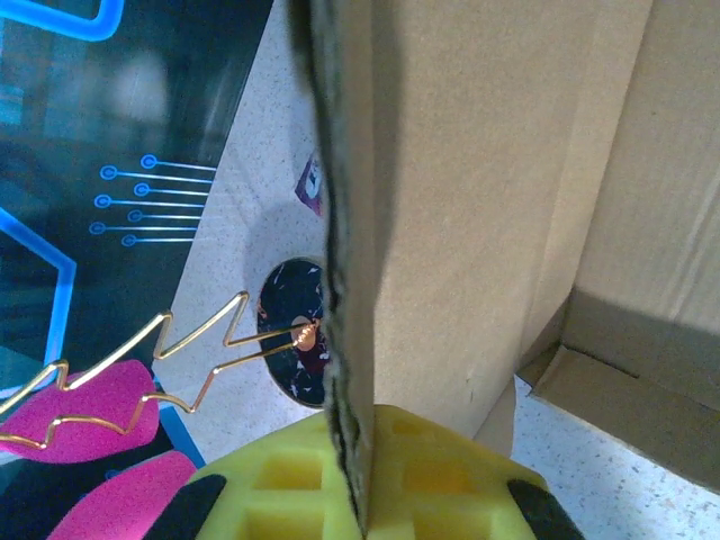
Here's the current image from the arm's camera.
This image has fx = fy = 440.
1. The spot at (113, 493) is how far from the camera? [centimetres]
34.3 centimetres.
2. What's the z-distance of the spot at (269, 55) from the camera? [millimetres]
474 millimetres.
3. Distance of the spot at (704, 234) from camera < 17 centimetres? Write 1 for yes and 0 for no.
0
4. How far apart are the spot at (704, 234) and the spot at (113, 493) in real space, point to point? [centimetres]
44.0 centimetres.
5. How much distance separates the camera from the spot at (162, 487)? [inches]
13.9 inches.
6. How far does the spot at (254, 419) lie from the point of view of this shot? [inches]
21.6 inches.
